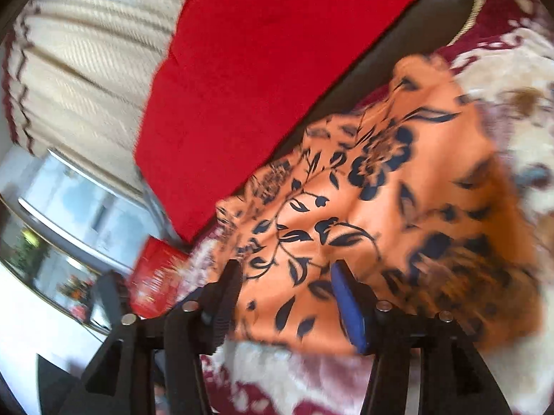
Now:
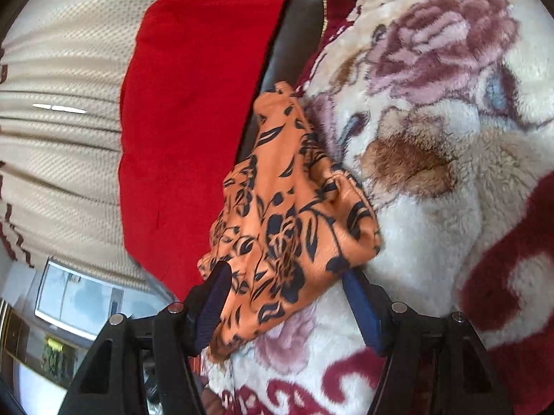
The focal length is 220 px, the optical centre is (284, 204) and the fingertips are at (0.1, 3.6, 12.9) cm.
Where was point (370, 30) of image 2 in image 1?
[545, 78]
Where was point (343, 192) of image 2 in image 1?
[524, 245]
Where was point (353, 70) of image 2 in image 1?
[536, 111]
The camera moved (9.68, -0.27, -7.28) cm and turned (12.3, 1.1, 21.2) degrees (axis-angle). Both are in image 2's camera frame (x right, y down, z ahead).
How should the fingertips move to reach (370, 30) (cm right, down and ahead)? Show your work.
Match in image 1: (545, 78)
Lens distortion: too large to triangulate
Depth ≈ 15.7 cm
Right of the camera ≈ 8.7 cm
Down from the camera ≈ -17.6 cm
From the fingertips = (right, down, depth) − fingertips = (8.7, -17.6, 15.7) − (0.1, 3.6, 12.9) = (8.6, -21.2, 2.8) cm
Is that point where the fingertips would close? no
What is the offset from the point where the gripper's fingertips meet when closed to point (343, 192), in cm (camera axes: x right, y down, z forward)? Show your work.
Match in image 1: (524, 245)
Lens distortion: too large to triangulate
Depth ≈ 13.2 cm
Right of the camera ≈ 3.7 cm
Down from the camera ≈ -0.7 cm
From the fingertips = (right, down, depth) − fingertips = (3.7, -0.7, 13.2) − (0.1, 3.6, 12.9) = (3.6, -4.3, 0.3) cm
Is that point where the fingertips would close? no
